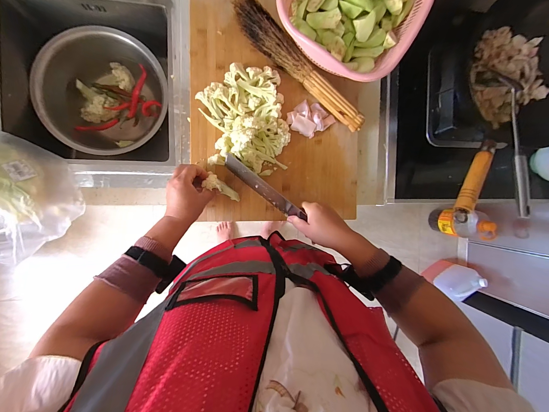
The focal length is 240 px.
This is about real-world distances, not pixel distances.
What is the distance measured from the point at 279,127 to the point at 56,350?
502 millimetres

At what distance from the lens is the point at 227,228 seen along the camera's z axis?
1289 millimetres

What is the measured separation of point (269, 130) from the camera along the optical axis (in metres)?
0.524

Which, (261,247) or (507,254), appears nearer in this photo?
(261,247)

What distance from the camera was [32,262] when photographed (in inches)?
49.28

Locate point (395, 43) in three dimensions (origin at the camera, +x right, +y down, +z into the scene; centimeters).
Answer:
(23.1, -31.0, 45.6)

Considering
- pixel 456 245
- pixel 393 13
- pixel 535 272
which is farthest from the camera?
pixel 456 245

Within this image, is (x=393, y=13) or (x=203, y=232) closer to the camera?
(x=393, y=13)

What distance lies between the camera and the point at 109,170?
20.15 inches

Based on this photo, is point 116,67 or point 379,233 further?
point 379,233

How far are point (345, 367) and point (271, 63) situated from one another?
0.562m

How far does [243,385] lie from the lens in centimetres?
18.5

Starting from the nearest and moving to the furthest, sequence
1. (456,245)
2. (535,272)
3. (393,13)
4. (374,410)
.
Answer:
(374,410) → (393,13) → (535,272) → (456,245)

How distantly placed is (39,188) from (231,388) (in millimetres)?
543

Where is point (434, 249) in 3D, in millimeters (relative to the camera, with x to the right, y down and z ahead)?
(1002, 270, 1496)

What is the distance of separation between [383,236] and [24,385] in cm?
148.1

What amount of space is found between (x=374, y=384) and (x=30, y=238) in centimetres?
59.1

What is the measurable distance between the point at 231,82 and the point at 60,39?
398mm

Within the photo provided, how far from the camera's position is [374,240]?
1417 mm

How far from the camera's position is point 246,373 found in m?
0.194

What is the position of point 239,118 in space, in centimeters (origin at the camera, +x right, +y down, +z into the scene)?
(-7.3, -18.4, 50.5)

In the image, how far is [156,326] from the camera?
0.770ft

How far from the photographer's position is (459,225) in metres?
1.301
